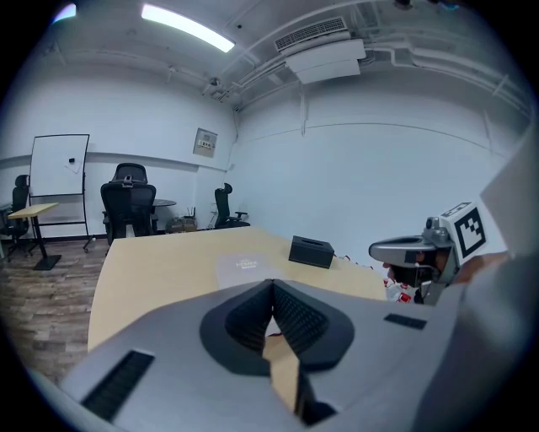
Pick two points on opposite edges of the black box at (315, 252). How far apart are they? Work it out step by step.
Actual size ≈ 20.1 cm
Edge pixels: (290, 248), (333, 256)
Size in the image = √((333 − 290)² + (256 − 248)²) = 44 px
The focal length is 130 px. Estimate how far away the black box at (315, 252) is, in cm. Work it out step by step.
Depth = focal length × actual size ÷ size in the image = 130 × 20.1 ÷ 44 = 59.4 cm
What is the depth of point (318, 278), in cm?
47.1
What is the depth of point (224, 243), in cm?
66.3
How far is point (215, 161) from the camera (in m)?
2.465
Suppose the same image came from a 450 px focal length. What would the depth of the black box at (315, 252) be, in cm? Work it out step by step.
Depth = focal length × actual size ÷ size in the image = 450 × 20.1 ÷ 44 = 205.6 cm
